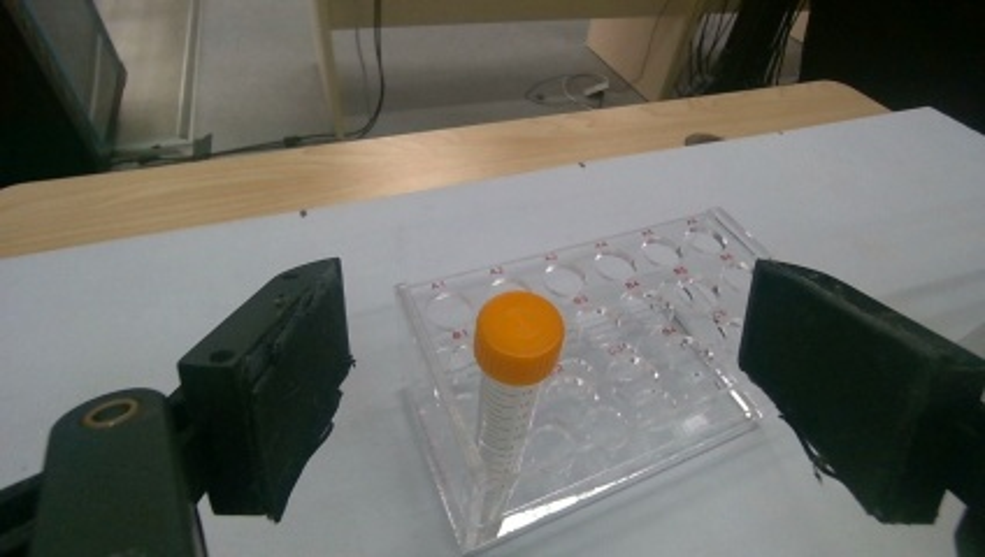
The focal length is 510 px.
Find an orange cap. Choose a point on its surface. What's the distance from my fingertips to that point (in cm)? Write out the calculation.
Where the fingertips would meet: at (536, 287), depth ≈ 11.2 cm
Orange cap: at (519, 326), depth ≈ 11.7 cm
Ahead = object depth - fingertip depth = 11.7 - 11.2 = 0.5 cm
Right of the fingertips ≈ -0.4 cm
Down from the fingertips ≈ 0.9 cm
Straight-line distance = sqrt(ahead^2 + right^2 + down^2) = sqrt(0.5^2 + (-0.4)^2 + 0.9^2) = 1.1 cm
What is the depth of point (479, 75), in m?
1.989
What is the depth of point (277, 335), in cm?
7.4
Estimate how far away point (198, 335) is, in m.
0.249
